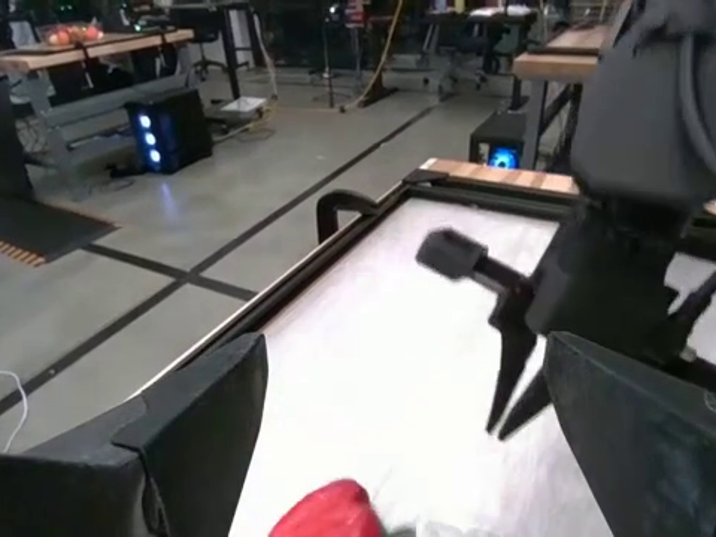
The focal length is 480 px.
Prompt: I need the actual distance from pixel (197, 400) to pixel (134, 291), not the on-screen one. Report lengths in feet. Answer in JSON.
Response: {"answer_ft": 7.6}

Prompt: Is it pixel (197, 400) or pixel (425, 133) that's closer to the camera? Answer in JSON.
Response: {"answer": "pixel (197, 400)"}

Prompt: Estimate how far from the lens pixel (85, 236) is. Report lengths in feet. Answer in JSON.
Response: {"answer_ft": 8.8}

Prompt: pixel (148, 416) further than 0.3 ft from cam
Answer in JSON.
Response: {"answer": false}

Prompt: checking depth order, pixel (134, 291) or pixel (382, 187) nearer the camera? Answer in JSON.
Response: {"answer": "pixel (134, 291)"}

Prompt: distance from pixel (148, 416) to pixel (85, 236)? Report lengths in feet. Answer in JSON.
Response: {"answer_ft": 9.9}

